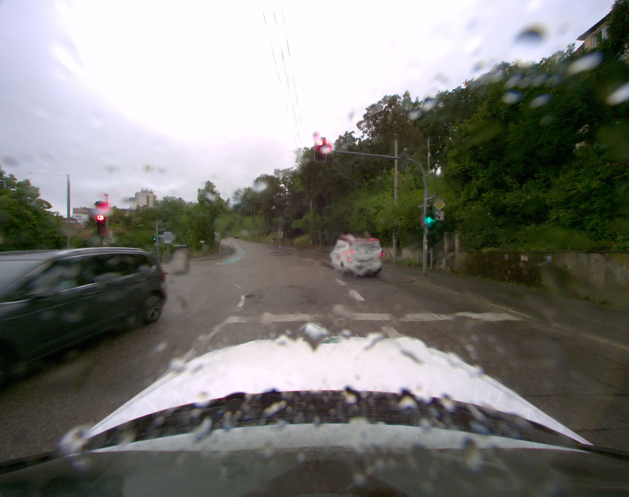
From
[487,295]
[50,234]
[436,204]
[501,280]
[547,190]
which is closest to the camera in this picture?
[487,295]

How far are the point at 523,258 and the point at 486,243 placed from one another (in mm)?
1905

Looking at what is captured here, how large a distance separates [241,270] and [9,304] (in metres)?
13.6

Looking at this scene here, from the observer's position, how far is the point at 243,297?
300 inches

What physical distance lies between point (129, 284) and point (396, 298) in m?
6.53

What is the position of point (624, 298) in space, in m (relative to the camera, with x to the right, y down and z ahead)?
(6.97, 1.15, 5.37)

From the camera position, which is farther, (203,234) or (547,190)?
(203,234)

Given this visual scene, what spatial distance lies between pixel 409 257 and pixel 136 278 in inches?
600

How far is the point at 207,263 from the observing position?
23915 millimetres

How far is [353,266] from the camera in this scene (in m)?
11.1

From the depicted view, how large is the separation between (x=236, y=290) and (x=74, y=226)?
2889 centimetres

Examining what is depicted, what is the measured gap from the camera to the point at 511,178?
8392 mm

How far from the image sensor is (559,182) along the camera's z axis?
278 inches

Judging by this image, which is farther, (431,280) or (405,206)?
(405,206)

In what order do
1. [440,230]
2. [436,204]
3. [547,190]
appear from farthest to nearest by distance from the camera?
1. [440,230]
2. [436,204]
3. [547,190]

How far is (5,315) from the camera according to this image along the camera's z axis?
2740mm

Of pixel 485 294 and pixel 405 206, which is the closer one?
pixel 485 294

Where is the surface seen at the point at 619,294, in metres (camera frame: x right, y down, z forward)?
(6.97, 1.07, 5.45)

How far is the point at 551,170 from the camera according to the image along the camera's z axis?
751 cm

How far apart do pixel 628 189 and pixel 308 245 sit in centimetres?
4013

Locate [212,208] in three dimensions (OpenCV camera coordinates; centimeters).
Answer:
(-1735, -621, 3850)

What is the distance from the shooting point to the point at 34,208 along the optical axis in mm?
23049

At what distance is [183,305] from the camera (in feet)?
22.1
